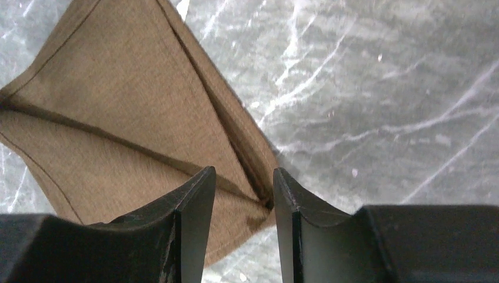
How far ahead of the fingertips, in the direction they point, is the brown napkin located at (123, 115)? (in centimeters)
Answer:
8.6
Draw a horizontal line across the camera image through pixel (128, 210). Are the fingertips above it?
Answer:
yes
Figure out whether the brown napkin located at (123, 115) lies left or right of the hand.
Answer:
left
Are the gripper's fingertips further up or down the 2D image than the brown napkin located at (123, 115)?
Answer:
down
